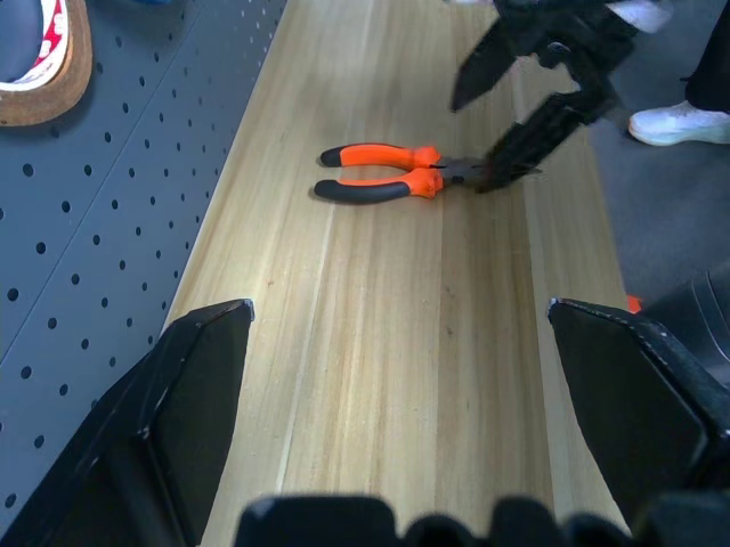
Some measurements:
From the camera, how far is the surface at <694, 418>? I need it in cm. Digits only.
6.2
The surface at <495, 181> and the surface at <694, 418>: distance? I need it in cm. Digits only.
22.0
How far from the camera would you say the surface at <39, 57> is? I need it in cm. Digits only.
18.9
